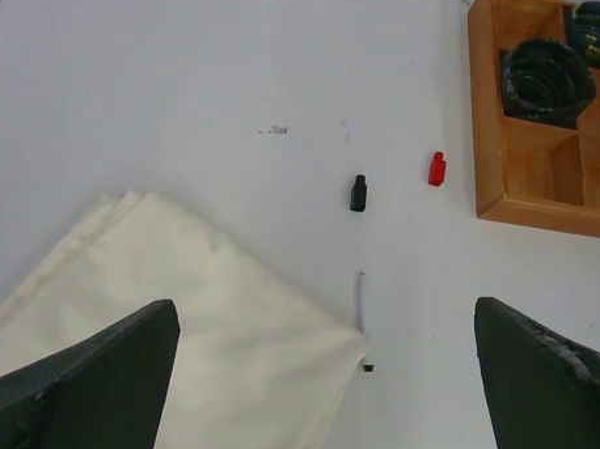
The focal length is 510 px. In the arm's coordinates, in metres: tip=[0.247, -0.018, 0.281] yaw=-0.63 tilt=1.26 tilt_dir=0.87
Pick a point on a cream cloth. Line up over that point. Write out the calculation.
Cream cloth: pixel (266, 361)
Spot straight below the gripper: (251, 389)
Gap right in the picture ~ 0.010 m
Gap up in the picture ~ 0.021 m
Picture right, in the arm's axes = (cos(yaw), sin(yaw)) = (cos(-0.63), sin(-0.63)) = (0.808, -0.589)
Picture up, in the arm's axes = (-sin(yaw), cos(yaw)) = (0.589, 0.808)
Move = gap right * picture right + gap up * picture up = 0.010 * (0.808, -0.589) + 0.021 * (0.589, 0.808) = (0.020, 0.011) m
New position = tip + move = (0.247, -0.018) + (0.020, 0.011) = (0.267, -0.007) m
Distance to move = sqrt(0.020**2 + 0.011**2) = 0.023 m
Lined up to begin with (within 0.02 m)? 0.023 >= 0.02, so no
